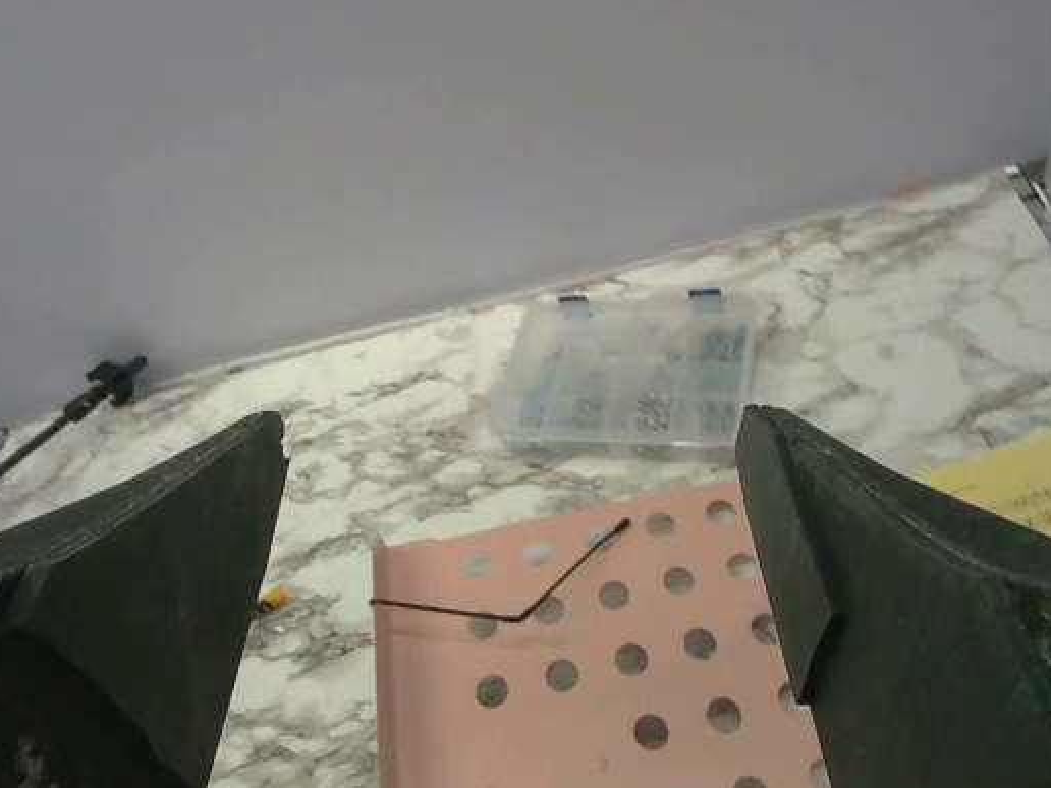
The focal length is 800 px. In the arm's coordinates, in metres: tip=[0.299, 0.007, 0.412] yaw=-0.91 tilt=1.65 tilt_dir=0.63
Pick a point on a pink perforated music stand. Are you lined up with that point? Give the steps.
Pink perforated music stand: at (642, 695)
Spot straight below the gripper: below the picture
Error right in the picture ≈ -0.066 m
Error up in the picture ≈ 0.085 m
Picture right, in the arm's axes = (cos(yaw), sin(yaw)) = (cos(-0.91), sin(-0.91)) = (0.614, -0.790)
Picture up, in the arm's axes = (-sin(yaw), cos(yaw)) = (0.790, 0.614)
Move = error right × picture right + error up × picture up = -0.066 × (0.614, -0.790) + 0.085 × (0.790, 0.614) = (0.027, 0.104) m
Goal = tip + move = (0.299, 0.007) + (0.027, 0.104) = (0.326, 0.111) m
Length of the move = √(0.027² + 0.104²) = 0.107 m
Lined up (within 0.02 m)? 0.107 ≥ 0.02, so no
